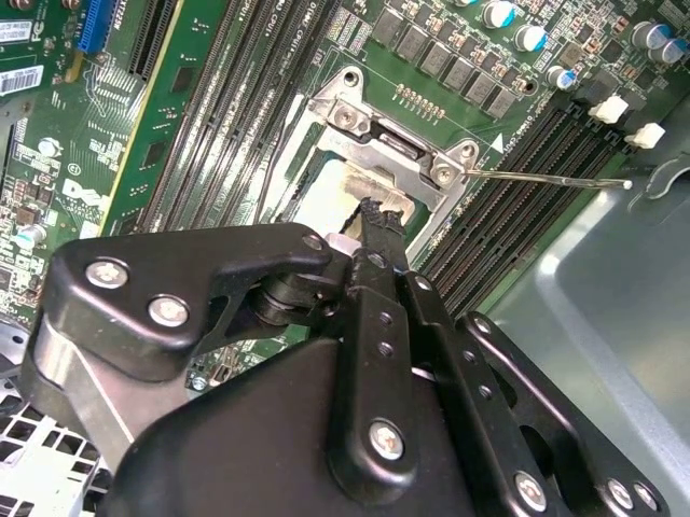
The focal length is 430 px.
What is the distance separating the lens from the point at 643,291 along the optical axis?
0.155 metres

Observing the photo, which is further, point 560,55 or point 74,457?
point 74,457

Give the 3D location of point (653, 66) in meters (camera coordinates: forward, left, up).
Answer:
(0.161, -0.119, 0.073)

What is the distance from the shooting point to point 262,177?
17.8 cm

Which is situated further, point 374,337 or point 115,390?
point 374,337

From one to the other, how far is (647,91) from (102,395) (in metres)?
0.205

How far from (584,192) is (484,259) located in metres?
0.052

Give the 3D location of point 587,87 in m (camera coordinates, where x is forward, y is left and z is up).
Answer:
(0.150, -0.087, 0.060)

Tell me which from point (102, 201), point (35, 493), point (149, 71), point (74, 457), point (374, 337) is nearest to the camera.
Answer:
point (374, 337)

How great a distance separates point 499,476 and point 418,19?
146 millimetres

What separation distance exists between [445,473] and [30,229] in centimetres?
19.8

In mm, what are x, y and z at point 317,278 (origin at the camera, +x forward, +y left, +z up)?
(110, 7, -6)

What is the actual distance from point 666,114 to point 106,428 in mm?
215

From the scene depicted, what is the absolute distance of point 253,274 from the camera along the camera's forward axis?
94mm

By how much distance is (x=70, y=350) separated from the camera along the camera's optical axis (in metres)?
0.066

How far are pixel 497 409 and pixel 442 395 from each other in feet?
0.036

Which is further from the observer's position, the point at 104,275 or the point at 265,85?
the point at 265,85

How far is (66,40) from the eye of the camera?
13.5 cm

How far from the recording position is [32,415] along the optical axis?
0.250m

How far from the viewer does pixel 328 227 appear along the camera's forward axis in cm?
18.4

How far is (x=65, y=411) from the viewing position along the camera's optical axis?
0.241ft

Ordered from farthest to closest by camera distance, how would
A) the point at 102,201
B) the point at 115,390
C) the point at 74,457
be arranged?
the point at 74,457 > the point at 102,201 > the point at 115,390

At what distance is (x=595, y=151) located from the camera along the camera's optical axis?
175 millimetres
